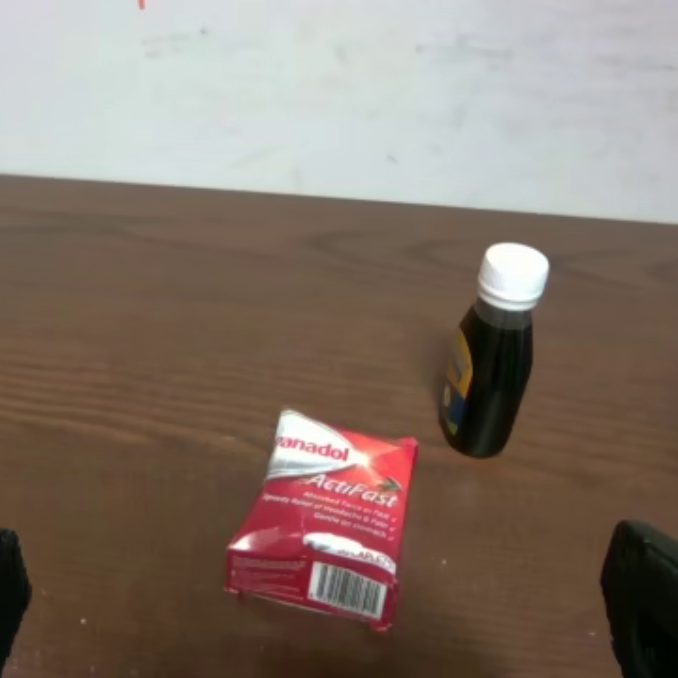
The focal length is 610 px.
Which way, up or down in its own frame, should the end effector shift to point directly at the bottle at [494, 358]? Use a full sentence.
To aim directly at the bottle at [494, 358], the end effector must shift, in its own frame, down.
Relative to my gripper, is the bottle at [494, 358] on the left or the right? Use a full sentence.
Measured against the claw, the bottle at [494, 358] lies right.
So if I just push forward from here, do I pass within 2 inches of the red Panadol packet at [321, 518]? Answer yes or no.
no
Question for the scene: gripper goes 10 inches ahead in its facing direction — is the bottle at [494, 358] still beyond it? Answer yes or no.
no
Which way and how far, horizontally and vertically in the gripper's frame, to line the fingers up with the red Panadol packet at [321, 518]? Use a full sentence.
The in-plane displacement from the gripper axis to the red Panadol packet at [321, 518] amounts to 0.4 inches right and 4.0 inches down.
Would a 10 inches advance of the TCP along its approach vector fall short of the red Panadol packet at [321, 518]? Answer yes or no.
no
